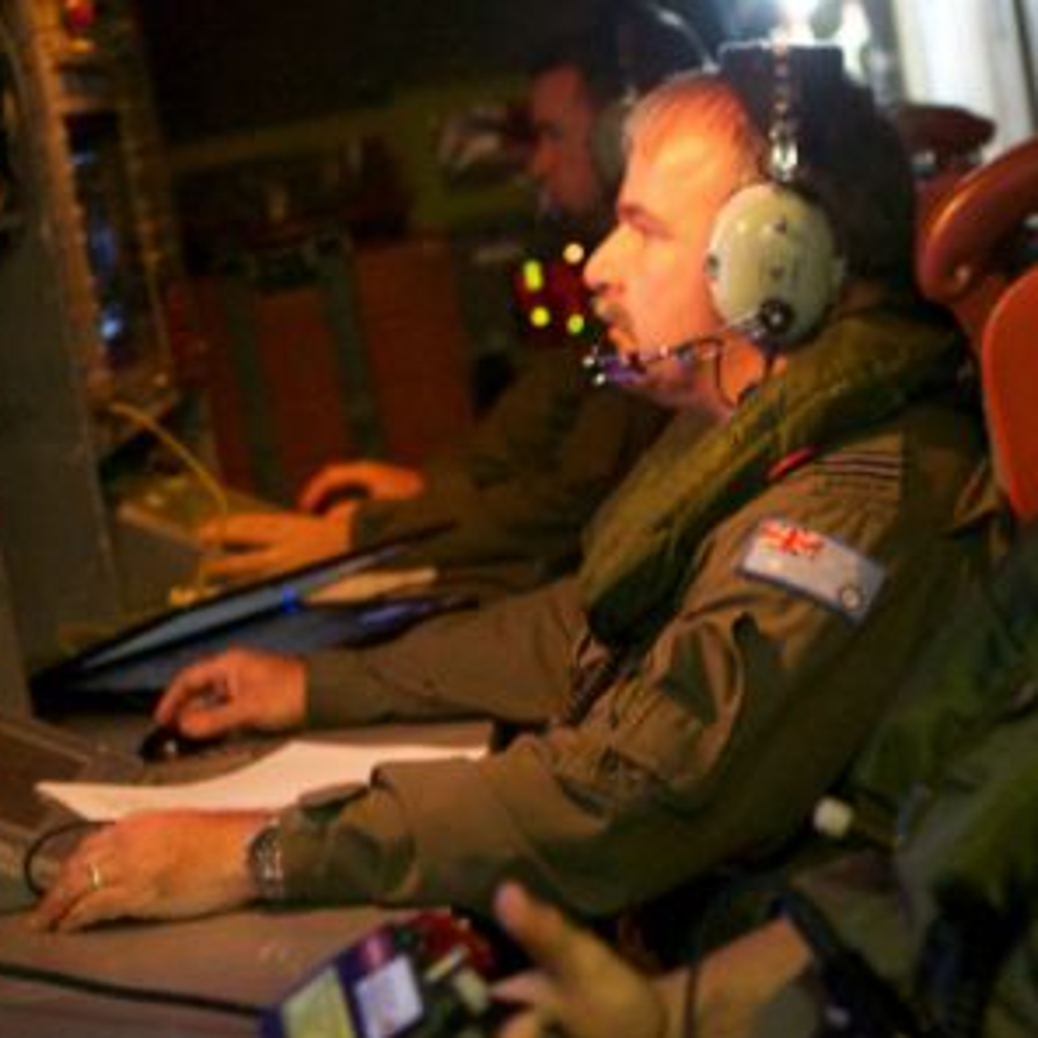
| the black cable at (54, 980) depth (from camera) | 6.1 feet. |
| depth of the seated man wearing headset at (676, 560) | 6.7 feet. |
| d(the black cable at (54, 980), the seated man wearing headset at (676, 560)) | 1.5 feet. |
